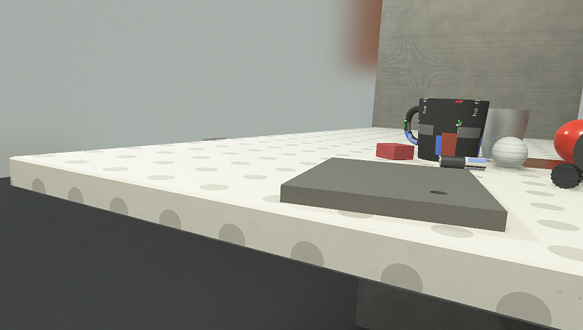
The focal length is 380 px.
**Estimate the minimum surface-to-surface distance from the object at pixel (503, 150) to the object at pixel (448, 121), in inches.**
0.7 in

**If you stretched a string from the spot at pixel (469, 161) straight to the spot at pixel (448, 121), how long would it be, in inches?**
2.7 in

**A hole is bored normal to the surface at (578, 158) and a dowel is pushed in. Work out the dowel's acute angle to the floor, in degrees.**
0 degrees

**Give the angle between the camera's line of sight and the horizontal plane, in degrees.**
9 degrees

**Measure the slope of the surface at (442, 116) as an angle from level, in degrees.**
86 degrees

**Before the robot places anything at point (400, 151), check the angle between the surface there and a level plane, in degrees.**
90 degrees

